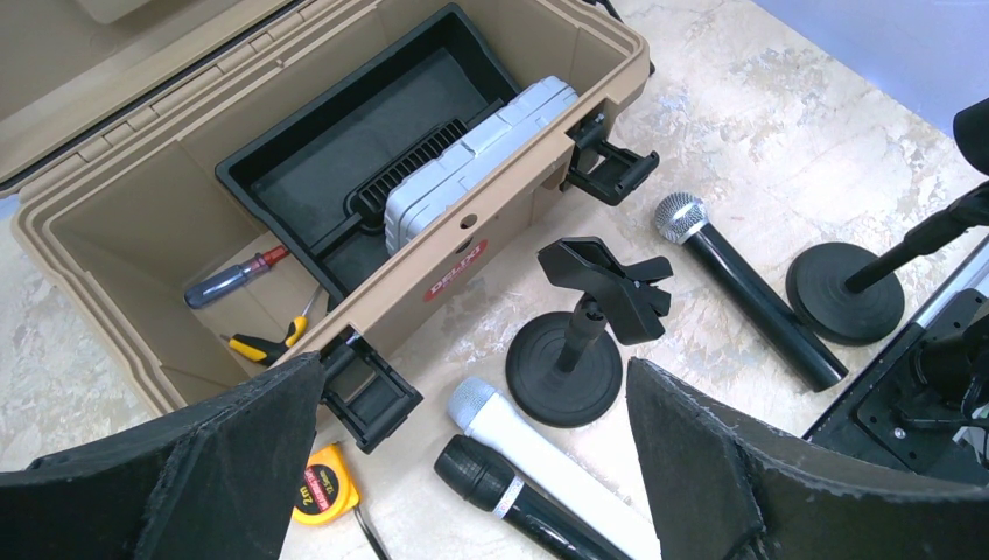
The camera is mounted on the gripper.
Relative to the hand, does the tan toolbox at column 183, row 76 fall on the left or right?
Left

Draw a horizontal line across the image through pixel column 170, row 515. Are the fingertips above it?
Yes

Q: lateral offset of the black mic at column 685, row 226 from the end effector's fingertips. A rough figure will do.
Right: 19 centimetres

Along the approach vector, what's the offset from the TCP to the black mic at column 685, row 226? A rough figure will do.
29 centimetres

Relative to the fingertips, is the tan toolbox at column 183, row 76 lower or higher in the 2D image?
Higher

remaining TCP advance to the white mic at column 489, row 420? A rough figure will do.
11 centimetres

